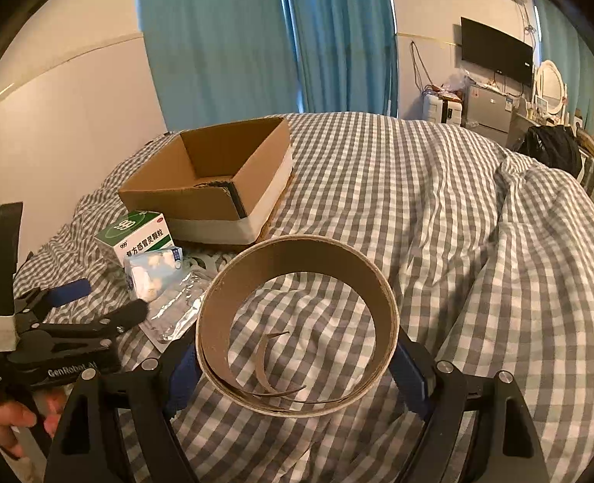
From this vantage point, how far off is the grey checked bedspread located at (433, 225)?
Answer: Approximately 247 millimetres.
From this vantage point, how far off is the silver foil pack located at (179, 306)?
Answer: Approximately 209 millimetres.
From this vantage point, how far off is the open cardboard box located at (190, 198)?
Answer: Approximately 243 millimetres.
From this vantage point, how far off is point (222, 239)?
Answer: Approximately 289 millimetres.
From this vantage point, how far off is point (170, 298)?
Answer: Approximately 216 millimetres.
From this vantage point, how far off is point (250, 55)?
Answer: Approximately 1222 millimetres.
